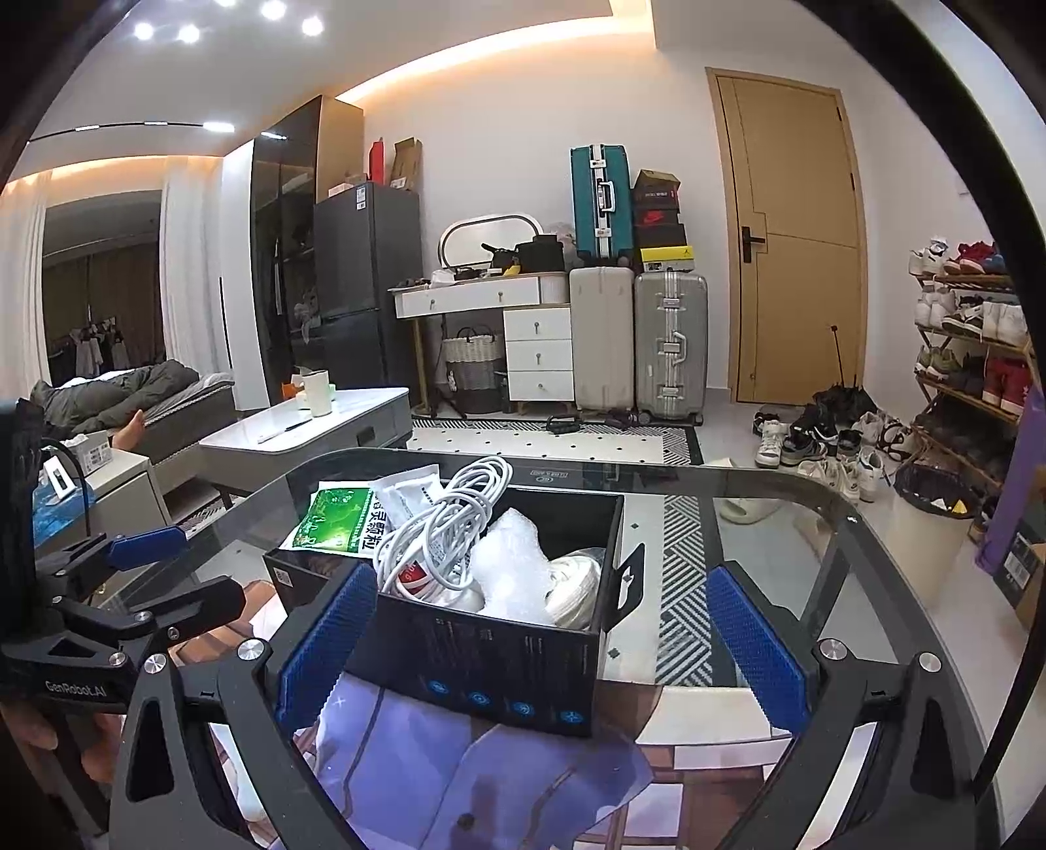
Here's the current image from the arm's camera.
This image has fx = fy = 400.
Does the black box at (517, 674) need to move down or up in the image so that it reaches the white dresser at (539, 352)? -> up
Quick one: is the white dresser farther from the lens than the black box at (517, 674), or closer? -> farther
